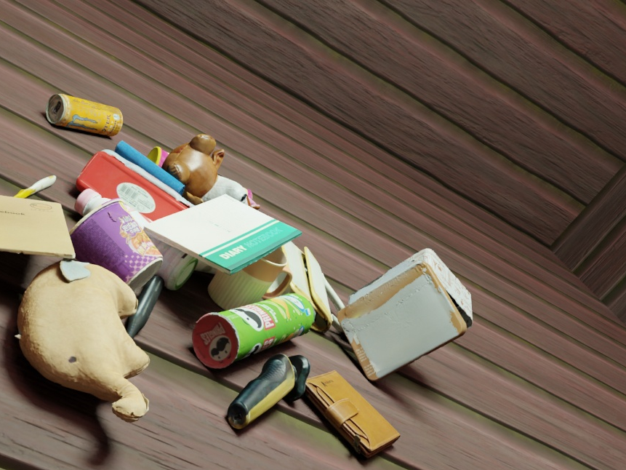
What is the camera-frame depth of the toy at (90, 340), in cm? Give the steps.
Edge pixels: (117, 275), (118, 416)
Physical size across the line of sight: about 14.7 cm
Size in the image = sqrt((118 - 117)^2 + (416 - 275)^2) = 141 px
Focal length: about 670 px
Distance from the camera = focal length * physical size / size in the image = 670 * 14.7 / 141 = 69.9 cm
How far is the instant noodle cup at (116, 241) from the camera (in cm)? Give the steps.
Edge pixels: (81, 216), (156, 272)
Physical size across the line of sight: about 12.1 cm
Size in the image = sqrt((156 - 81)^2 + (272 - 216)^2) = 94 px
Distance from the camera = focal length * physical size / size in the image = 670 * 12.1 / 94 = 86.2 cm
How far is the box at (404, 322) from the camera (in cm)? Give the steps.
Edge pixels: (349, 343), (460, 281)
Physical size across the line of sight: about 20.6 cm
Size in the image = sqrt((460 - 349)^2 + (343 - 281)^2) = 127 px
Distance from the camera = focal length * physical size / size in the image = 670 * 20.6 / 127 = 108.7 cm
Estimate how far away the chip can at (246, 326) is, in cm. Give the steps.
Edge pixels: (194, 351), (310, 302)
Physical size across the line of sight: about 17.8 cm
Size in the image = sqrt((310 - 194)^2 + (351 - 302)^2) = 126 px
Distance from the camera = focal length * physical size / size in the image = 670 * 17.8 / 126 = 94.7 cm
